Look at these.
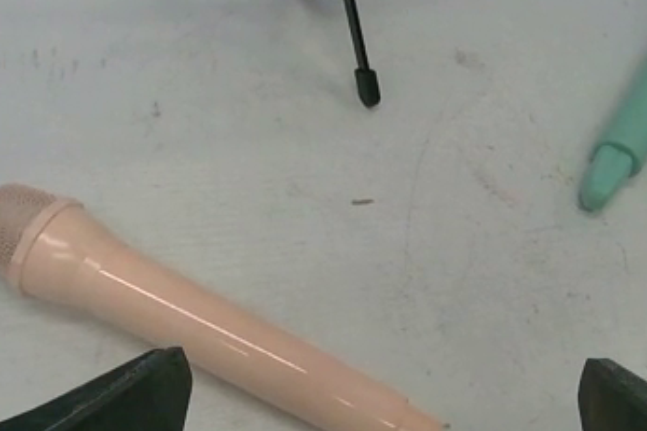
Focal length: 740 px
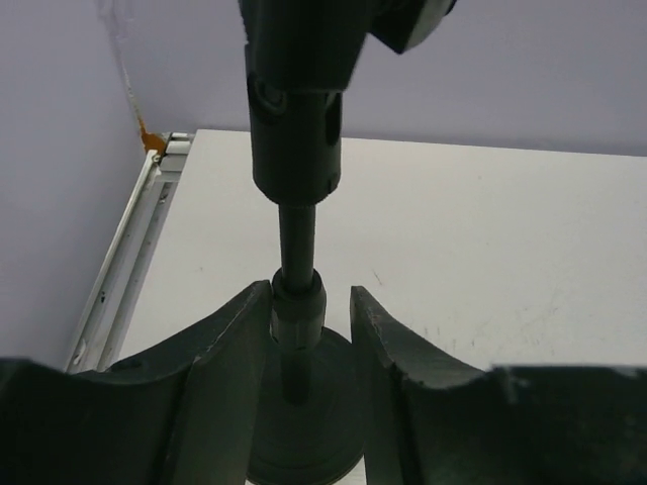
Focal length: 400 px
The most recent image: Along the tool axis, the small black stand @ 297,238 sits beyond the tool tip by 5 mm.
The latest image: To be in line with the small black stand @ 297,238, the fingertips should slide 3 mm to the left.
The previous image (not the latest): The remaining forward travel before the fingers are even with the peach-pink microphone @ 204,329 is 111 mm.
